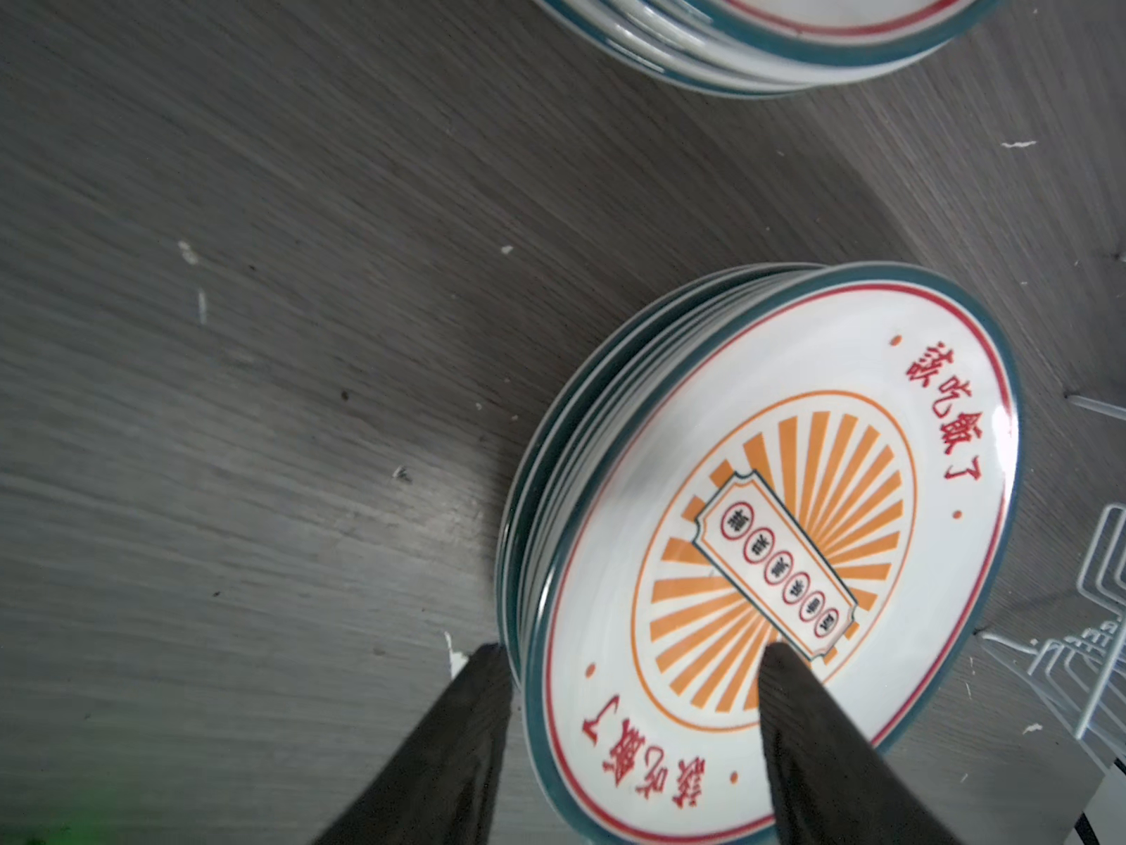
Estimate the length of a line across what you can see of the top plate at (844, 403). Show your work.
Real size ≈ 17.2 cm
Opposite edges: (552, 799), (994, 329)
Apparent size = √((994 − 552)² + (799 − 329)²) = 645 px
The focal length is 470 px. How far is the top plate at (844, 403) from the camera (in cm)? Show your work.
Depth = focal length × real size ÷ apparent size = 470 × 17.2 ÷ 645 = 12.5 cm
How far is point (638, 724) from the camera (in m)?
0.131
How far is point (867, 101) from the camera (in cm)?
16.2
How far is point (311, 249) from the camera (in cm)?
11.0
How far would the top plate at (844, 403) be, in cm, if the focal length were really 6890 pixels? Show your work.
Depth = focal length × real size ÷ apparent size = 6890 × 17.2 ÷ 645 = 183.7 cm
